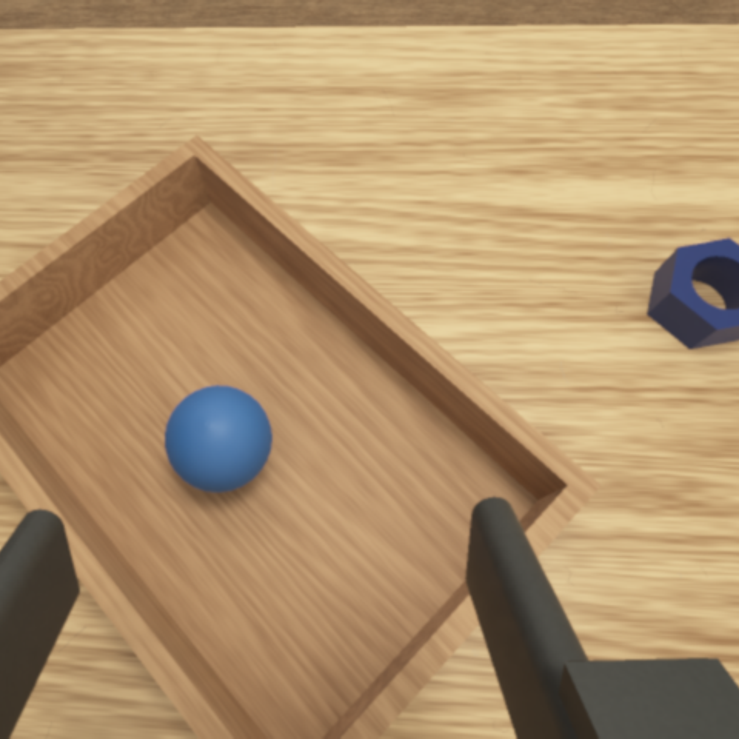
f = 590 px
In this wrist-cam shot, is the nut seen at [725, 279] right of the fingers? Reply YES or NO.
YES
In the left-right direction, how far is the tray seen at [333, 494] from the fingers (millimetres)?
16 millimetres to the right, roughly.
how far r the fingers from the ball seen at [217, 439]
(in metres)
Close to 0.098 metres.
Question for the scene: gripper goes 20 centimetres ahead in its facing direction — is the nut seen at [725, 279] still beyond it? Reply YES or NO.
NO
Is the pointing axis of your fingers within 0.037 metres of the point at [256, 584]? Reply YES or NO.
NO
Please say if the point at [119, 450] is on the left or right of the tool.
Left for the point at [119, 450].
